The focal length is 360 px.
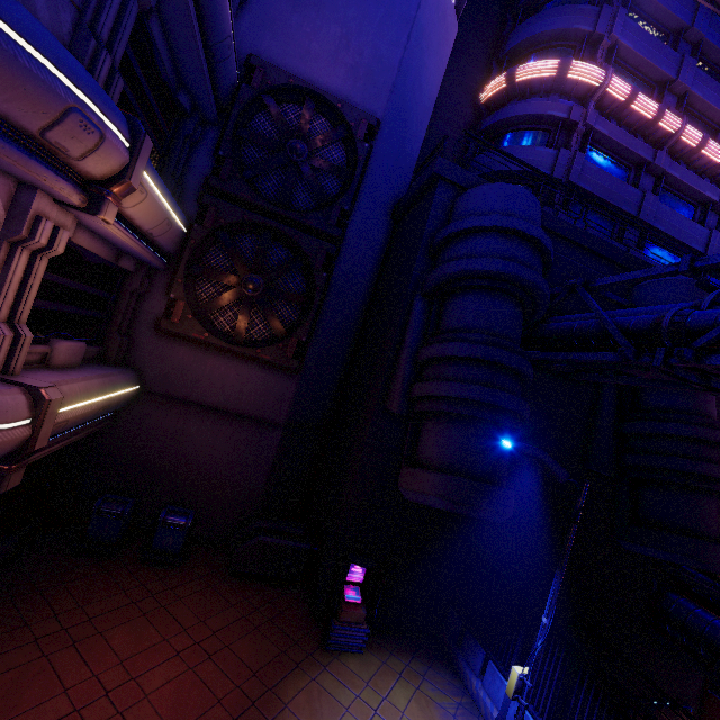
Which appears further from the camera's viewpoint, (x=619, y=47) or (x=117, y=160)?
(x=619, y=47)

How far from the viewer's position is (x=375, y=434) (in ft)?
33.0

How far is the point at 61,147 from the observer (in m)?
5.00

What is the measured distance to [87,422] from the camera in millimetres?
8953

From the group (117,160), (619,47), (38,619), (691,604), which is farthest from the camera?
(619,47)

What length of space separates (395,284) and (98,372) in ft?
28.2

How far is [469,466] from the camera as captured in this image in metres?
7.74

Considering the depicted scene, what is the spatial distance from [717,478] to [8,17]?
16.2 meters

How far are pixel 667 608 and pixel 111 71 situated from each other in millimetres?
20516

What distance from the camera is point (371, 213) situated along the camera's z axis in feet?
43.2

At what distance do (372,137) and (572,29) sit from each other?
15.0 meters

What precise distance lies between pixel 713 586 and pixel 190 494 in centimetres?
1709

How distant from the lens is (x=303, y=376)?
12.0 metres

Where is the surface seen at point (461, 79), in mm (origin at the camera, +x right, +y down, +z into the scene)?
(5842, -16105, 20656)

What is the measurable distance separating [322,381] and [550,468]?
27.4 ft

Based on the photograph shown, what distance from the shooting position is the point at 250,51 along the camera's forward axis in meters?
11.1

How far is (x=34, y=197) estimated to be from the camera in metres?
5.34

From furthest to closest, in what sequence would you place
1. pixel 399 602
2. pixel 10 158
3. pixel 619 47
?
pixel 619 47
pixel 399 602
pixel 10 158

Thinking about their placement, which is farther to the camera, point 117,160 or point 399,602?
point 399,602

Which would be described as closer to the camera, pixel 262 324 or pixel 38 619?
pixel 38 619

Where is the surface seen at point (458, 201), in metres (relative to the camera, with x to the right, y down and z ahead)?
(2.87, -4.61, 10.49)

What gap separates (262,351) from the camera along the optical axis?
10602 mm

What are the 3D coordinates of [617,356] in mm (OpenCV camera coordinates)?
(5609, -86, 7855)
